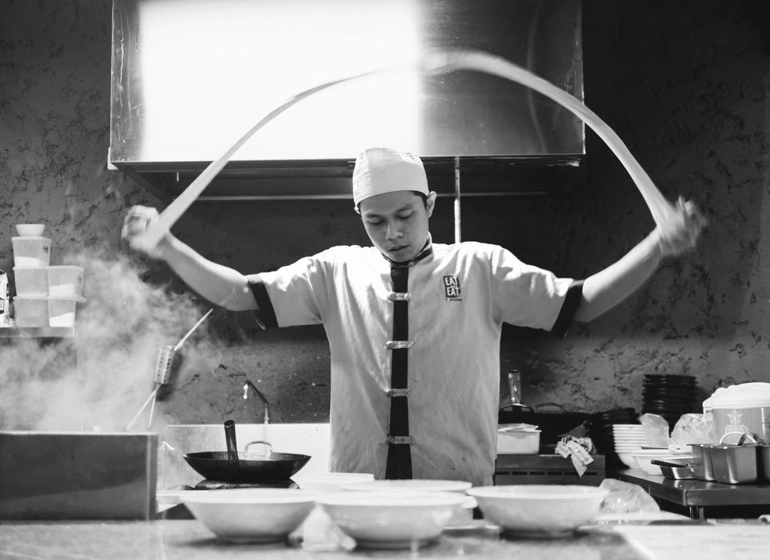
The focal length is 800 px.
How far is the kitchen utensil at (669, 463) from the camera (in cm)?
262.2
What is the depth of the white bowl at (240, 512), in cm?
101.3
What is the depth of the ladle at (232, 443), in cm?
218.9
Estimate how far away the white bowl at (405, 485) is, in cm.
118.9
